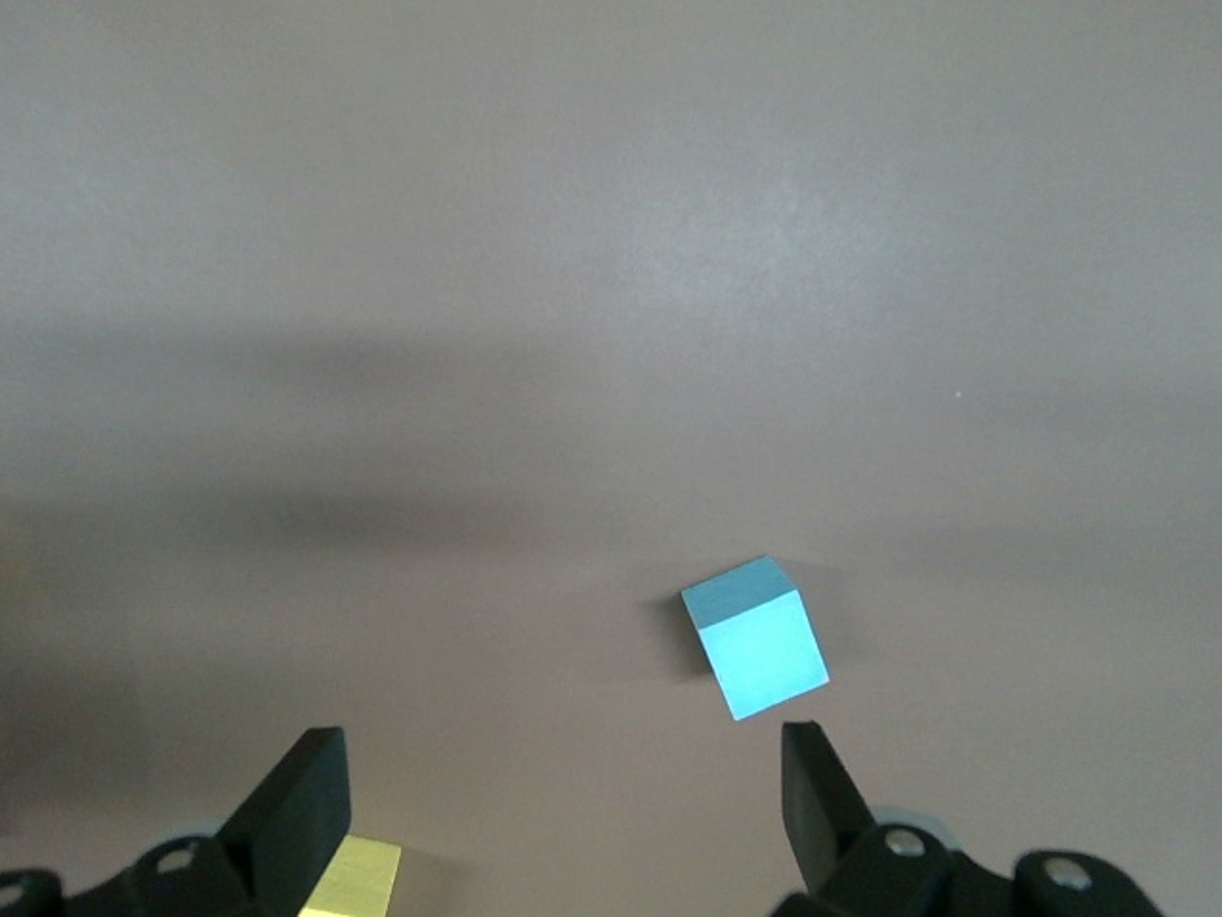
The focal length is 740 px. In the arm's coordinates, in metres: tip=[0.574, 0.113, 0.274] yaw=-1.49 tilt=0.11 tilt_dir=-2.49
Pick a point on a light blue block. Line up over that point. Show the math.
Light blue block: at (749, 612)
Going straight down, the gripper lands at: (563, 465)
Error right in the picture ≈ 0.098 m
Error up in the picture ≈ -0.072 m
Picture right, in the arm's axes = (cos(yaw), sin(yaw)) = (cos(-1.49), sin(-1.49)) = (0.081, -0.997)
Picture up, in the arm's axes = (-sin(yaw), cos(yaw)) = (0.997, 0.081)
Move = error right × picture right + error up × picture up = 0.098 × (0.081, -0.997) + (-0.072) × (0.997, 0.081) = (-0.064, -0.104) m
Goal = tip + move = (0.574, 0.113) + (-0.064, -0.104) = (0.510, 0.009) m
Length of the move = √((-0.064)² + (-0.104)²) = 0.122 m
Lined up to begin with (within 0.02 m)? 0.122 ≥ 0.02, so no
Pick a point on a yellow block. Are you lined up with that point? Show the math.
Yellow block: at (354, 887)
Going straight down, the gripper lands at: (563, 465)
Error right in the picture ≈ -0.131 m
Error up in the picture ≈ -0.248 m
Picture right, in the arm's axes = (cos(yaw), sin(yaw)) = (cos(-1.49), sin(-1.49)) = (0.081, -0.997)
Picture up, in the arm's axes = (-sin(yaw), cos(yaw)) = (0.997, 0.081)
Move = error right × picture right + error up × picture up = -0.131 × (0.081, -0.997) + (-0.248) × (0.997, 0.081) = (-0.258, 0.111) m
Goal = tip + move = (0.574, 0.113) + (-0.258, 0.111) = (0.316, 0.224) m
Length of the move = √((-0.258)² + 0.111²) = 0.281 m
Lined up (within 0.02 m)? 0.281 ≥ 0.02, so no
